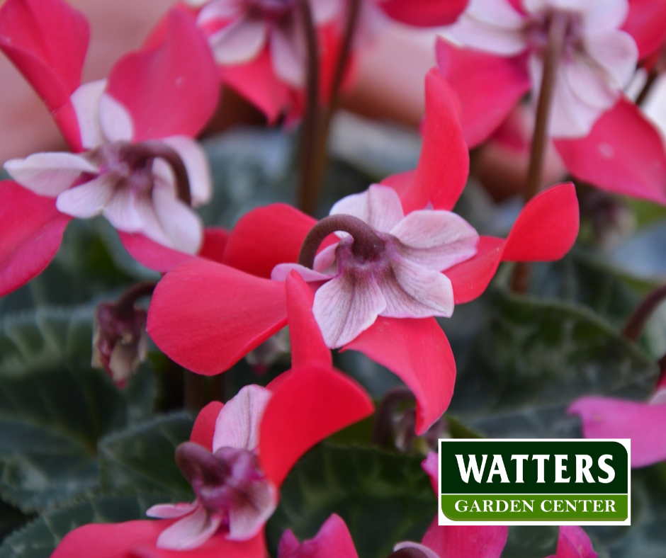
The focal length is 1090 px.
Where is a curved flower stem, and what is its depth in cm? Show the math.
Pixel: (543, 128)
Edges: (517, 292), (557, 11)
Apparent size = √((557 - 517)² + (292 - 11)²) = 284 px
Actual size ≈ 3.7 cm
Distance = focal length × actual size / apparent size = 1090 × 3.7 / 284 = 14.2 cm
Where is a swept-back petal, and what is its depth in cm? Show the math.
Pixel: (439, 153)
Edges: (435, 208), (436, 69)
Apparent size = √((436 - 435)² + (208 - 69)²) = 139 px
Actual size ≈ 1.4 cm
Distance = focal length × actual size / apparent size = 1090 × 1.4 / 139 = 11.0 cm
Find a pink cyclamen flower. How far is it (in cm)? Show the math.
Pixel: (385, 334)
Edges: (151, 334), (577, 207)
Apparent size = √((577 - 151)² + (334 - 207)²) = 445 px
Actual size ≈ 4.5 cm
Distance = focal length × actual size / apparent size = 1090 × 4.5 / 445 = 11.0 cm
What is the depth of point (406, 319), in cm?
11.3
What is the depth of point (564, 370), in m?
0.167
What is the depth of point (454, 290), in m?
0.115
